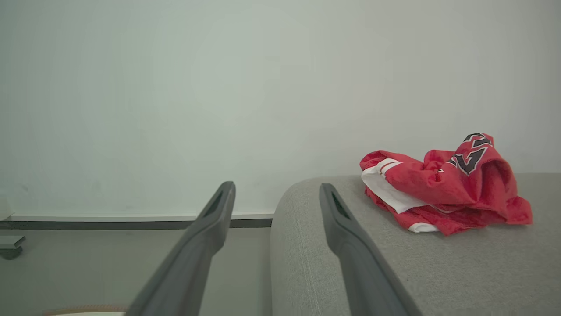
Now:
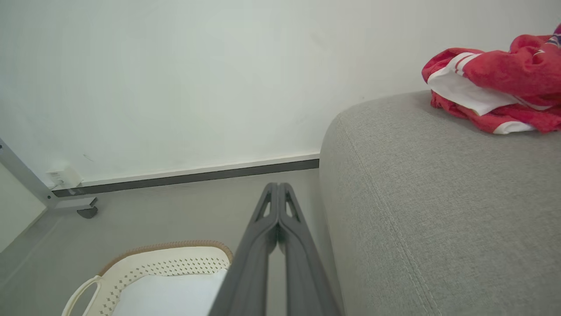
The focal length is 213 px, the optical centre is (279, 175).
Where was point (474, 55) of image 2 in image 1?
[394, 163]
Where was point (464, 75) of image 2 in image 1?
[386, 179]
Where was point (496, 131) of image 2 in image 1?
[409, 229]
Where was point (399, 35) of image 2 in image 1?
[349, 124]
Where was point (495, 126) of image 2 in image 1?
[409, 225]
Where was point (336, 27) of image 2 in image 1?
[298, 110]
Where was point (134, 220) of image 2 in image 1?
[61, 268]
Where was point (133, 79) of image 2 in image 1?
[98, 121]
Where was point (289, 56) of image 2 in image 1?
[256, 126]
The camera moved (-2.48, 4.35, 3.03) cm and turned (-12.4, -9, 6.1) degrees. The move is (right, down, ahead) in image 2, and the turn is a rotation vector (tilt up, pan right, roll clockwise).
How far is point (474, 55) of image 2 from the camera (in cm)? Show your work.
Same point in image 1: (394, 163)
Lens distortion: too large to triangulate
Depth by eye ≈ 24.8 cm
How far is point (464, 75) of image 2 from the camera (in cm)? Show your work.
Same point in image 1: (386, 179)
Lens distortion: too large to triangulate
Depth by eye ≈ 25.1 cm
